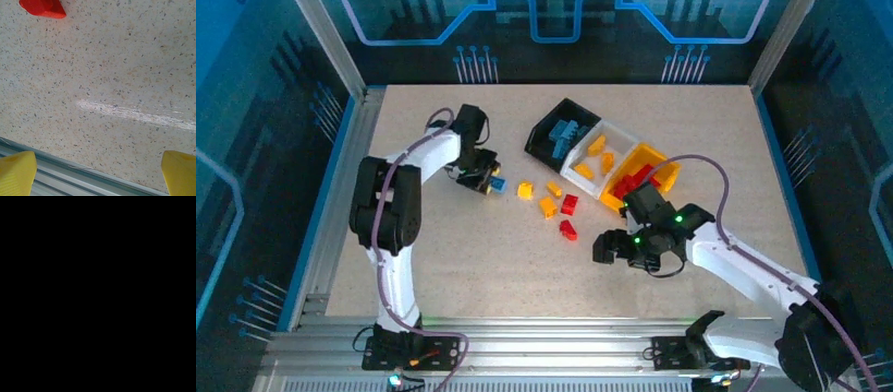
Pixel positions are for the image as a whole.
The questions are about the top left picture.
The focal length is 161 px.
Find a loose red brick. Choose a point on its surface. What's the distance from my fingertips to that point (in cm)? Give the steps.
Where the fingertips would meet: pixel (98, 159), depth ≈ 9.3 cm
Loose red brick: pixel (42, 8), depth ≈ 13.7 cm
Forward = object depth - fingertip depth = 13.7 - 9.3 = 4.4 cm
Right of the fingertips ≈ -4.7 cm
Down from the fingertips ≈ -11.3 cm
Straight-line distance = √(forward² + right² + down²) = √(4.4² + (-4.7)² + (-11.3)²) = 13.0 cm
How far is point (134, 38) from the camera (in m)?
0.14
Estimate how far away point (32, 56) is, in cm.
19.8
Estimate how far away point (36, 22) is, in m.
0.18
